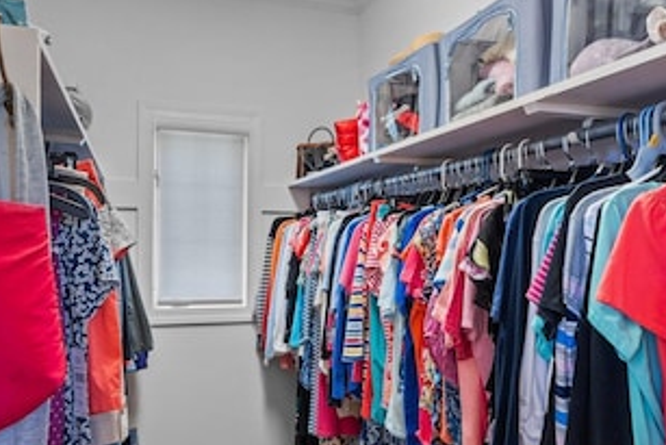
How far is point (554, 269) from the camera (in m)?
0.999
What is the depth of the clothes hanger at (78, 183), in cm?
142.0
